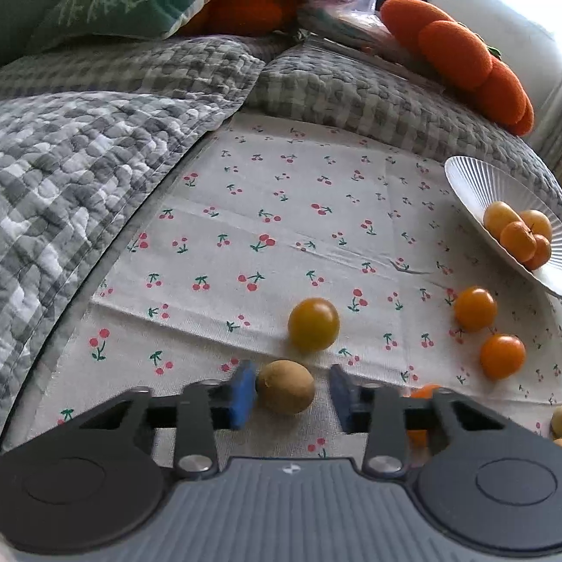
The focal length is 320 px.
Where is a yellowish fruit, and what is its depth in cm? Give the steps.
Pixel: (313, 324)
Edge pixels: (313, 297), (313, 353)
Apparent size = 353 − 297 = 56 px
Real size ≈ 3.0 cm
Distance = focal length × real size / apparent size = 320 × 3.0 / 56 = 17.1 cm
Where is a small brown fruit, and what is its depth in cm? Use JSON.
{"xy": [285, 387], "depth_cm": 14.8}
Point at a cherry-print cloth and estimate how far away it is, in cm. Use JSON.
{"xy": [300, 225], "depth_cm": 24.4}
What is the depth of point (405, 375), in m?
0.185
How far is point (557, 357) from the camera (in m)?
0.222
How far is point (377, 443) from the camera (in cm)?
6.9
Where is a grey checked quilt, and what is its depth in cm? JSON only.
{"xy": [62, 182], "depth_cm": 15.6}
